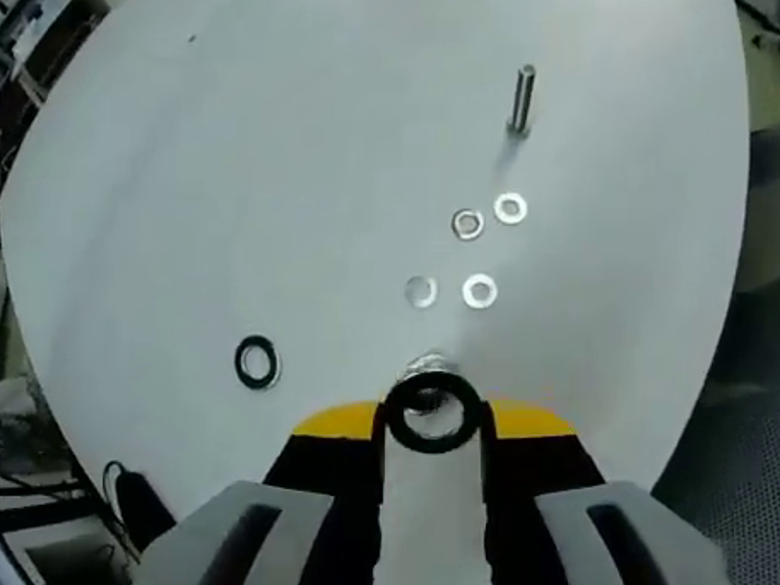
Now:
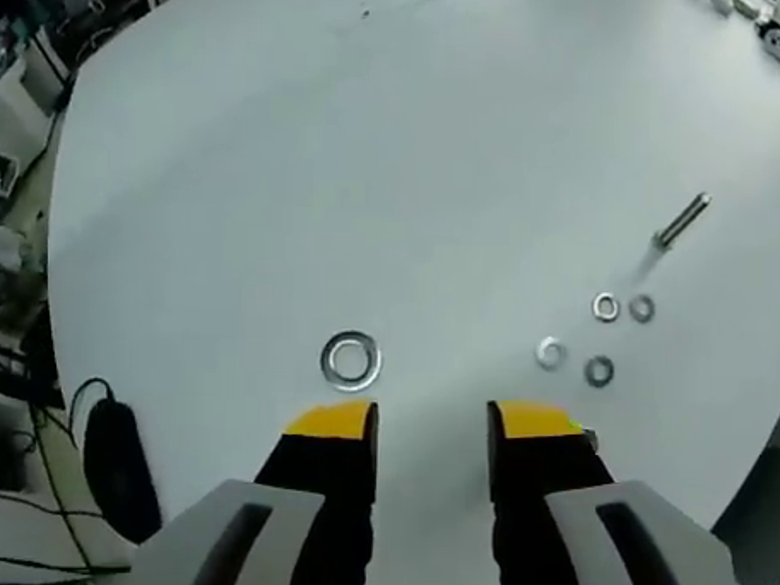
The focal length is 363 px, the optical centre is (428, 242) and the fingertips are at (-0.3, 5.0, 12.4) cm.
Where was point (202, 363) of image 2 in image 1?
[167, 410]
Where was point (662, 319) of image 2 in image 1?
[535, 215]
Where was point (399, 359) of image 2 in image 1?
[292, 348]
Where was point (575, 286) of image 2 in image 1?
[428, 215]
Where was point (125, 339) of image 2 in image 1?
[116, 417]
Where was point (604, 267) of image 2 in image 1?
[459, 178]
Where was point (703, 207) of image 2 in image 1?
[532, 81]
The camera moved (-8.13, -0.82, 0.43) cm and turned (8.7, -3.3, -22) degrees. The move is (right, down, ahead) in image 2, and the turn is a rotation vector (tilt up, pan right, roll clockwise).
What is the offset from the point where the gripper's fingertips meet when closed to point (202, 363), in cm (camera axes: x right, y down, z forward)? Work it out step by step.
In image 1: (167, 410)
Lens distortion: too large to triangulate
Depth by eye: about 19.8 cm
Right of the camera: about -15.1 cm
Down from the camera: about 8.1 cm
From the fingertips = (right, down, depth) - fingertips = (-15.1, 8.1, 19.8) - (-0.3, 5.0, 12.4) = (-14.8, 3.1, 7.4) cm
If I closed now, would that point be between the fingertips? no
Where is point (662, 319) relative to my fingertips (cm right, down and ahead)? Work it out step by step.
In image 1: (535, 215)
Lens distortion: too large to triangulate
Depth by eye: about 20.3 cm
Right of the camera: about 15.7 cm
Down from the camera: about 5.1 cm
From the fingertips = (right, down, depth) - fingertips = (15.7, 5.1, 20.3) - (-0.3, 5.0, 12.4) = (16.0, 0.1, 7.9) cm
If I closed now, would that point be between the fingertips? no
